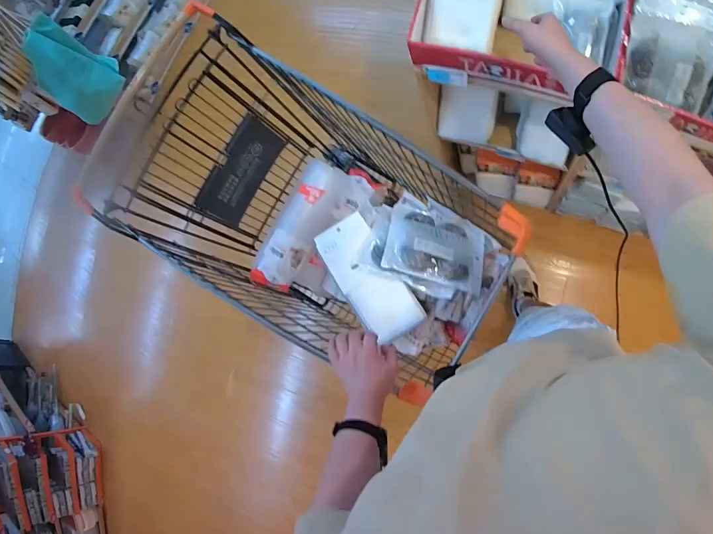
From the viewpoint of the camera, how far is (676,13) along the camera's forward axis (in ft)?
1.426

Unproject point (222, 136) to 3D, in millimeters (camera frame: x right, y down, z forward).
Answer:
(-333, -297, 911)

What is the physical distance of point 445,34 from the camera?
0.696 metres

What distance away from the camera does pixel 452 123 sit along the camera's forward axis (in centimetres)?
98.0

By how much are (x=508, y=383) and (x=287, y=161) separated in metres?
0.912

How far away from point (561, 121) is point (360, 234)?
0.585 m

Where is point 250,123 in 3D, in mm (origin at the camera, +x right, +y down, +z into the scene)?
(-274, -339, 943)

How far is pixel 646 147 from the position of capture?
31.1cm

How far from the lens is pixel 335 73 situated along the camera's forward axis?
4.762ft

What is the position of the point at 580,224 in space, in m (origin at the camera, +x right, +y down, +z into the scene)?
(0.821, -0.151, 1.346)

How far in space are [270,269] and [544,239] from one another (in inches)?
38.75

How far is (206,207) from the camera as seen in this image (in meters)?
0.974

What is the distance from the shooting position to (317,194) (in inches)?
39.61

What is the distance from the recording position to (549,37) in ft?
1.398

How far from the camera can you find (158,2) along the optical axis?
1882 mm
